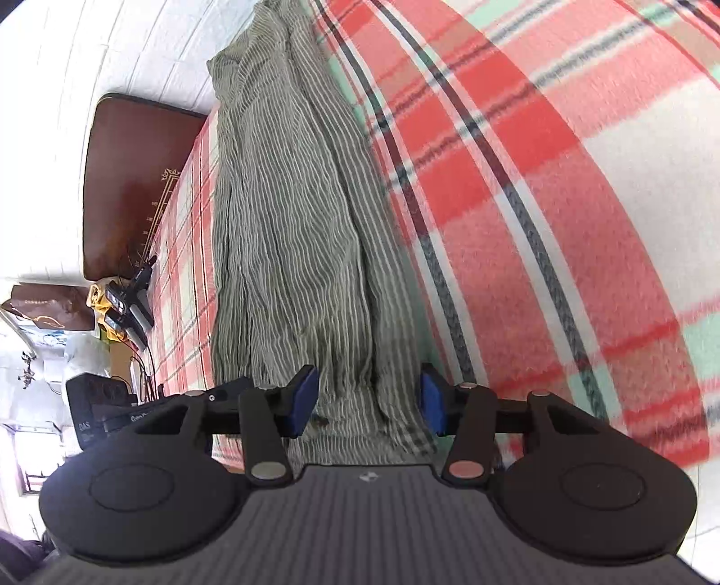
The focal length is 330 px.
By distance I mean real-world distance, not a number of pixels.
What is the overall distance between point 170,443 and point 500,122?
0.565 feet

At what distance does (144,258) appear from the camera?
91.3 centimetres

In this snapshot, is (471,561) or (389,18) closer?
(471,561)

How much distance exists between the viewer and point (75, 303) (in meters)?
0.91

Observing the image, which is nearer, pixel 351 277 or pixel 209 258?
pixel 351 277

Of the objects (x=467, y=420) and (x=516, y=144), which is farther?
(x=516, y=144)

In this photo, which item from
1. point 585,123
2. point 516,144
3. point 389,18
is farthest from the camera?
point 389,18

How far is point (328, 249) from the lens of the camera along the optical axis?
0.682 ft

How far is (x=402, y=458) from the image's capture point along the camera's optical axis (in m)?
0.15

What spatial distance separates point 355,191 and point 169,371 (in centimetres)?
65.0

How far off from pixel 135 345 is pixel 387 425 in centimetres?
110.0

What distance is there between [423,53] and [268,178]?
15.6 cm

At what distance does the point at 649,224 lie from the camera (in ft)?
0.28

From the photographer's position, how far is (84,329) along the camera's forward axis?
3.387ft

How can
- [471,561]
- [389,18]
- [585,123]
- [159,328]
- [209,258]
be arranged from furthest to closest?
[159,328] > [209,258] > [389,18] > [585,123] > [471,561]

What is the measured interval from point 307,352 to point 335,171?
115 millimetres

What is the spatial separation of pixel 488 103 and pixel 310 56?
19.6cm

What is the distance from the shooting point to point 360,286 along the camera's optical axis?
0.598 ft

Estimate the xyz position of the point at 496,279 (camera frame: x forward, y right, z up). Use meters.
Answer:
(0.137, 0.057, 0.010)

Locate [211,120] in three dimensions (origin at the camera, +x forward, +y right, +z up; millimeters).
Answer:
(480, -262, 315)

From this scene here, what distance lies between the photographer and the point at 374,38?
19.6 cm

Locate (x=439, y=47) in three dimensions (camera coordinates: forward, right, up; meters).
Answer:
(0.155, 0.046, 0.153)

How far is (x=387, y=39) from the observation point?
18.6cm
